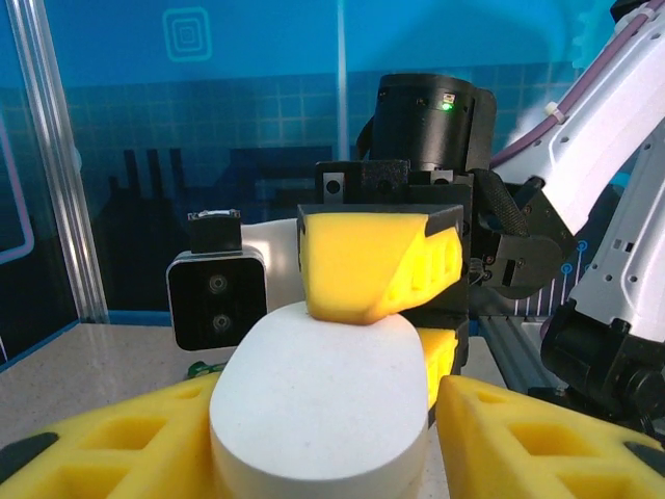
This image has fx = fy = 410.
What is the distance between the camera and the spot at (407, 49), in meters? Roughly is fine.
0.60m or so.

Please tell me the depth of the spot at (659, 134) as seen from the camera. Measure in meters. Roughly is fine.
Depth: 0.33m.

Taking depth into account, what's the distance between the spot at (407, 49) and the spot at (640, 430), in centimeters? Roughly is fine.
Somewhere around 54cm.

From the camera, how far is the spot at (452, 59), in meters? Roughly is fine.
Depth: 0.60m.

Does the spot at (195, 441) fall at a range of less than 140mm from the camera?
yes

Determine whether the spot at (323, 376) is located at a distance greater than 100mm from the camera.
no

